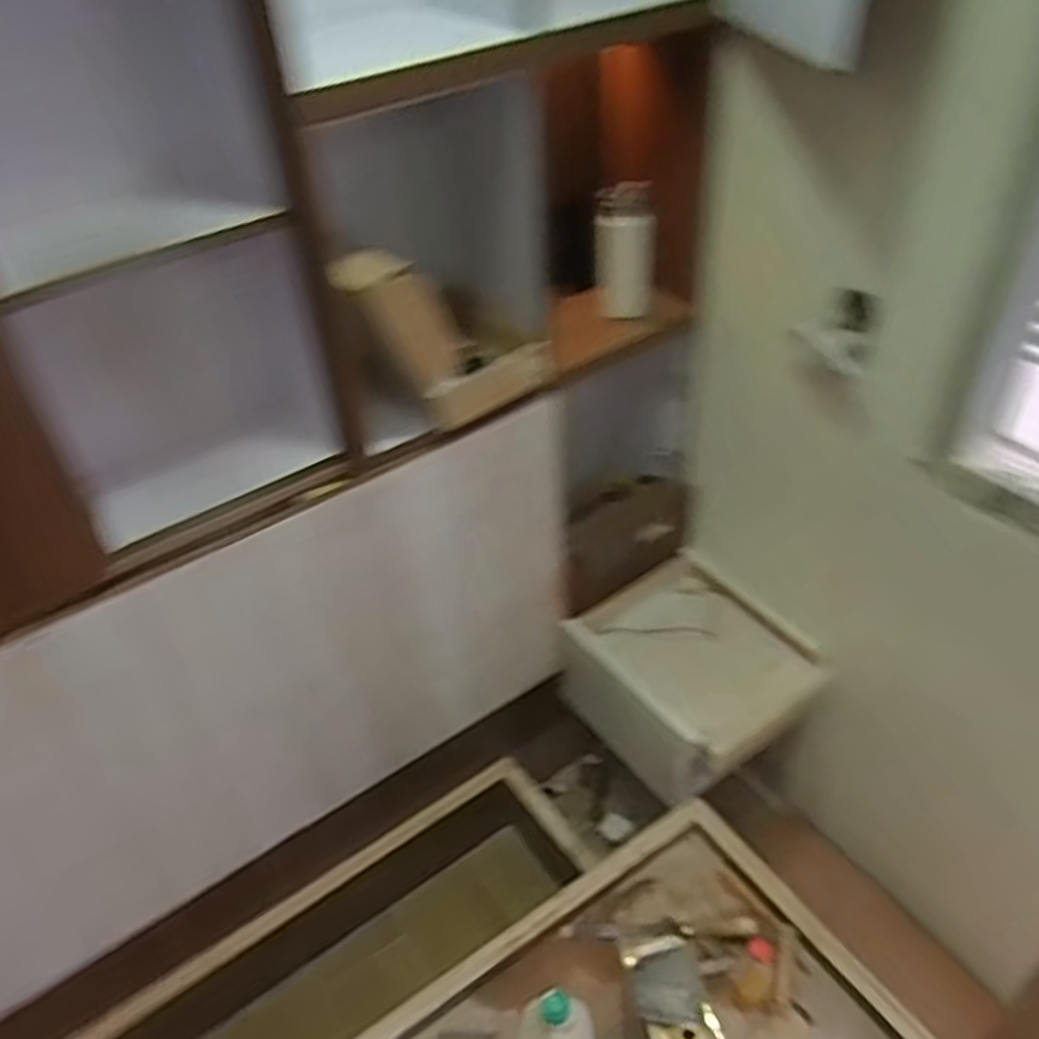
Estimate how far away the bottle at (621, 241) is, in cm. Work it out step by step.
Endpoints: (625, 181), (625, 319)
Real size ≈ 23.2 cm
Size in the image = 319 - 181 = 138 px
Focal length ≈ 870 px
Depth = focal length * real size / size in the image = 870 * 23.2 / 138 = 146.3 cm
